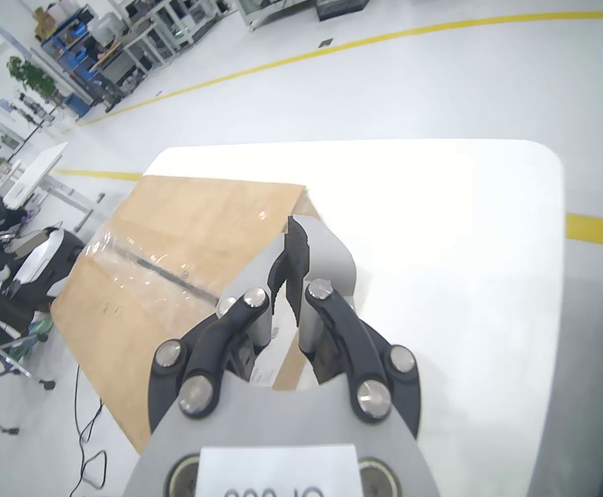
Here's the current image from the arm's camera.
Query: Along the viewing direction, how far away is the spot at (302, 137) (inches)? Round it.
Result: 59
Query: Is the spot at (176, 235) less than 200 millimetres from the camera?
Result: Nope.
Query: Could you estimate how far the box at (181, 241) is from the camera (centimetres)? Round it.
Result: 24
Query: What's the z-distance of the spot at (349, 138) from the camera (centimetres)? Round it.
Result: 132
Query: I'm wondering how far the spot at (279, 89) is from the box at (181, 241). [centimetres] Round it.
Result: 210
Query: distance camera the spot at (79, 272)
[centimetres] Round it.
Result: 31
